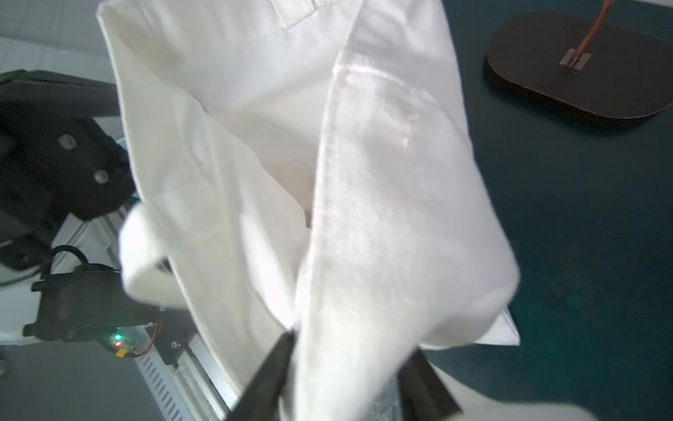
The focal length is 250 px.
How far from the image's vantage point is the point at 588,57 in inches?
12.75

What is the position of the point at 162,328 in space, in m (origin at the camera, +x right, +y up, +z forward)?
(-0.290, -0.183, 0.407)

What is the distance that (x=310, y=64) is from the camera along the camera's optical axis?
0.529 feet

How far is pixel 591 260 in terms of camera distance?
275 millimetres

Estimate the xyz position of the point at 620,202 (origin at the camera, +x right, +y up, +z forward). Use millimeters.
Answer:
(329, 8, 283)

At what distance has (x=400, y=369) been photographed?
0.258 ft

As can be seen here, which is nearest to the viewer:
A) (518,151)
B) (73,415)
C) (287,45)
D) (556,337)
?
(287,45)

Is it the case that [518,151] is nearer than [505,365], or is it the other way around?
[505,365]

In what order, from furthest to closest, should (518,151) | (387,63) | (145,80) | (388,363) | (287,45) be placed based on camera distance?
(518,151)
(287,45)
(145,80)
(387,63)
(388,363)

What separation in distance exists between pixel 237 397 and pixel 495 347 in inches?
13.48

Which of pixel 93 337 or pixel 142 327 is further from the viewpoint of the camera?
pixel 142 327

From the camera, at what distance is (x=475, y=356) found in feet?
0.922

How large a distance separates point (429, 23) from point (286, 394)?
149mm

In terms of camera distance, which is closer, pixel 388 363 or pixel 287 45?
pixel 388 363

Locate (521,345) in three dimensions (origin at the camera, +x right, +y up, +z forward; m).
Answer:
(0.206, -0.140, 0.272)

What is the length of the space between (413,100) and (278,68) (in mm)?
106

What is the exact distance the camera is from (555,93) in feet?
1.060

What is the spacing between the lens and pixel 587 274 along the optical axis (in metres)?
0.273

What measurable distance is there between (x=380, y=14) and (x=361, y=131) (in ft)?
0.211

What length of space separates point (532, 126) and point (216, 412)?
0.577m

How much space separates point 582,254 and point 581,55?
9.81 inches

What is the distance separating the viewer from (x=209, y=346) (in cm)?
11.9

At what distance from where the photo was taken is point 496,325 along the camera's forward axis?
28.2 centimetres
